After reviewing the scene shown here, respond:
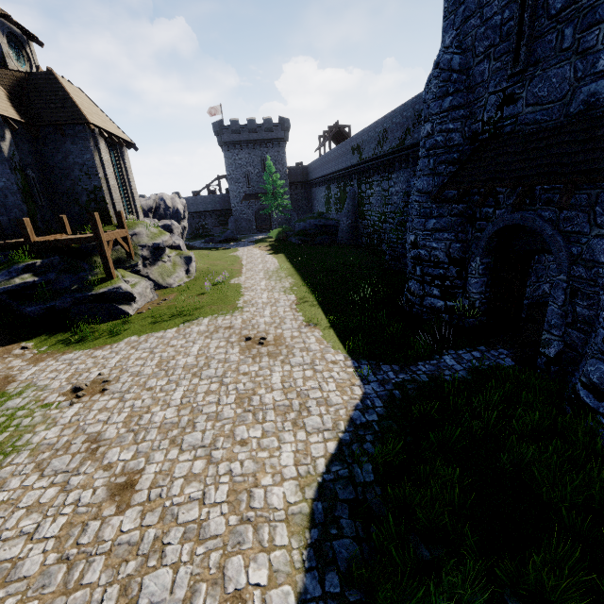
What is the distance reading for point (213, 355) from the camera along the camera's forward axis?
10492 mm

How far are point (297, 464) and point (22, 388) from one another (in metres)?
9.32

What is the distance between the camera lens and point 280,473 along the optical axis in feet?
19.3

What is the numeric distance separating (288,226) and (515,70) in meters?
41.7

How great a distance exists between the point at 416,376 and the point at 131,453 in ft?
24.9

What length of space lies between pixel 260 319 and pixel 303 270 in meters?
9.20

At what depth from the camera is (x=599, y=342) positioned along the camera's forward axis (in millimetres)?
6543

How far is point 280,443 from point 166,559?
2.73m

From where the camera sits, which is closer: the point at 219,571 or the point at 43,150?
the point at 219,571

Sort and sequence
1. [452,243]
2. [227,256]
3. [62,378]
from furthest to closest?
[227,256]
[452,243]
[62,378]

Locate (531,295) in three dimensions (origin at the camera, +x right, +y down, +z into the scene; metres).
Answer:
(10.18, -0.27, 13.38)

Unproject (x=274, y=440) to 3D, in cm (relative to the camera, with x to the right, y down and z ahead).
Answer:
(-62, 307, 671)

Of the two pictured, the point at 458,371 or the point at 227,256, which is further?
the point at 227,256

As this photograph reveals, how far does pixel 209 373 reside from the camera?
30.8 feet

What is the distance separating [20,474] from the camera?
6277 millimetres

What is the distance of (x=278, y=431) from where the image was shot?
6.96m

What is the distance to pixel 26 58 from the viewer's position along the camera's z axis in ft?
62.9

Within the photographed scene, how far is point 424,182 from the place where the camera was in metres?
12.0

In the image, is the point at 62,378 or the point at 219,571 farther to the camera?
the point at 62,378

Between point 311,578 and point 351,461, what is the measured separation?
2.14 m

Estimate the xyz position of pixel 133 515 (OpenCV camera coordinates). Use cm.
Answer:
(-291, 370, 522)

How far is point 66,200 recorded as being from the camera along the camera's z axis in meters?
18.6

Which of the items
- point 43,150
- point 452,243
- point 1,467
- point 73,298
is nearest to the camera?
point 1,467
